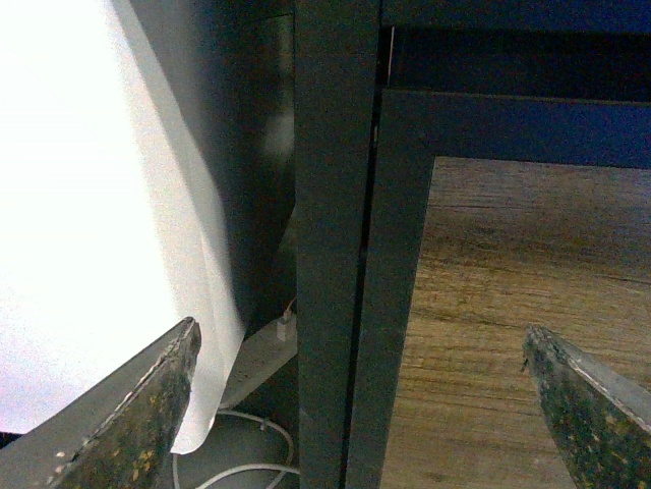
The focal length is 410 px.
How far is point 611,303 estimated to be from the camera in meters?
0.221

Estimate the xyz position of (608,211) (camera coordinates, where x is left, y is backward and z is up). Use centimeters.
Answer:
(-13.7, -19.4, 1.8)

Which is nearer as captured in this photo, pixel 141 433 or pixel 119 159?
pixel 141 433

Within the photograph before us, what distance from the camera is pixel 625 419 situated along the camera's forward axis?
0.070 m

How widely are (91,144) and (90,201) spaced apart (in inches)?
1.04

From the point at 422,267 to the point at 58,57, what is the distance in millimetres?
187

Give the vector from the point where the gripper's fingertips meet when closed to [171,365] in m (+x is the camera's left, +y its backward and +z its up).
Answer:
(0.041, 0.019, -0.003)

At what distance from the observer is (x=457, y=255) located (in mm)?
218

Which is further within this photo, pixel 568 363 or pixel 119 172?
pixel 119 172

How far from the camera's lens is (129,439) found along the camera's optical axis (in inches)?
2.79

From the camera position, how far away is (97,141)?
15.9 cm

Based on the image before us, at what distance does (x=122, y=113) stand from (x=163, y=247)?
66 millimetres

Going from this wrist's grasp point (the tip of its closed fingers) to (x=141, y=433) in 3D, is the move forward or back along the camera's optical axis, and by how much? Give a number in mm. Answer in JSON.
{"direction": "back", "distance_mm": 27}

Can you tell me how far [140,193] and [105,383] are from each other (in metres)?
0.120

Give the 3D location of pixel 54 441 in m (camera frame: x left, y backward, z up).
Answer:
(0.041, -0.061, -0.029)

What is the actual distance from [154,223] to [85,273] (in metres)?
0.046

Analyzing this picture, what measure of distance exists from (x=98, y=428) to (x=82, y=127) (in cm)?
13.5

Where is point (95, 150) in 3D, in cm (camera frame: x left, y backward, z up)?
(9.3, -16.2, 3.9)

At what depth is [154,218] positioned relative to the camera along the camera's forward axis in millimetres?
187

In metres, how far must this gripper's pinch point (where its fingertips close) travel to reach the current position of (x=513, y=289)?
0.156

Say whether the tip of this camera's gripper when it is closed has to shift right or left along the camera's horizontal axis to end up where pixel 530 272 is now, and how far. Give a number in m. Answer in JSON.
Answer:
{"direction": "right", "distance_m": 0.102}

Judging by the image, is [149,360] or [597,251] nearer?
[149,360]

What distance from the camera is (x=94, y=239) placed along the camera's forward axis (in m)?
0.186

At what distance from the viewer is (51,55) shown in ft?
0.470

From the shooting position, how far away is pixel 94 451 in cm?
6.2
